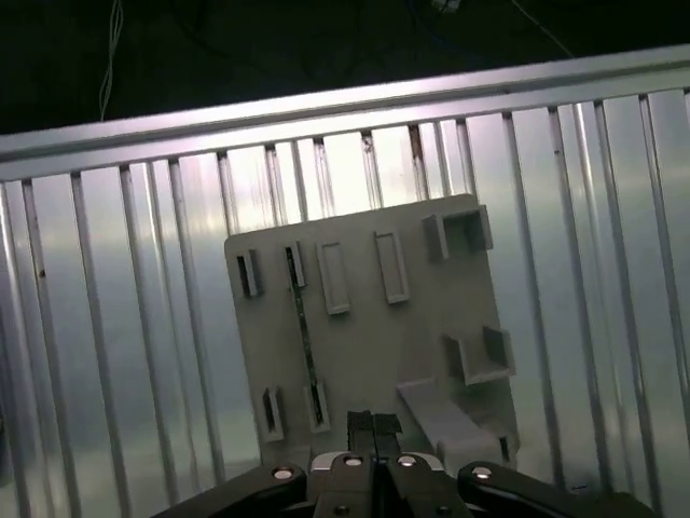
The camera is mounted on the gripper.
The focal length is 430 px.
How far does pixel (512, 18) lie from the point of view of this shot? About 117.5 cm.
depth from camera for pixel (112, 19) About 114.3 cm.
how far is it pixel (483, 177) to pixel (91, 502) About 41.7 cm.
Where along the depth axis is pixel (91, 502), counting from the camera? About 34.3 cm.
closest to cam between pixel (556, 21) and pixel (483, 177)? Pixel (483, 177).
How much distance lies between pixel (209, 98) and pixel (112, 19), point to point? About 34.4 cm.
